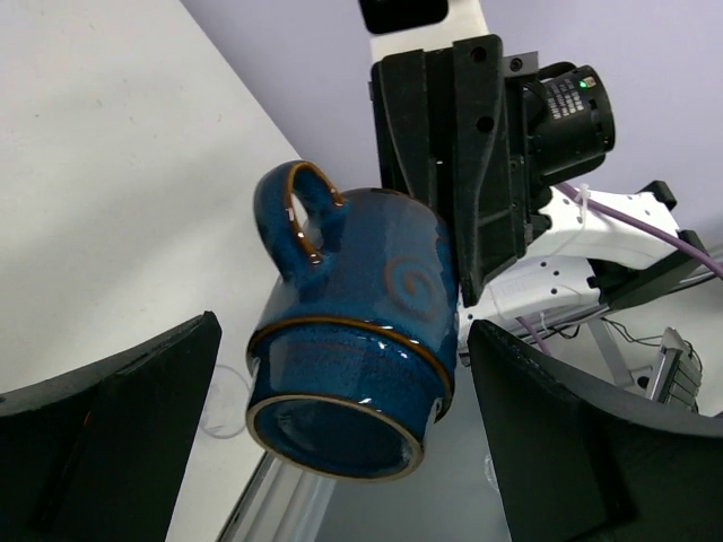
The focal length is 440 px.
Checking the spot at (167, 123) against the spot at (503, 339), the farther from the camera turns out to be the spot at (167, 123).
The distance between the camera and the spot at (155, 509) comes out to 11 cm.
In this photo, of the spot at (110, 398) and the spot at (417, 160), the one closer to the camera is the spot at (110, 398).
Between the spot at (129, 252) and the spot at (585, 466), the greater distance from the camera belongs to the spot at (129, 252).
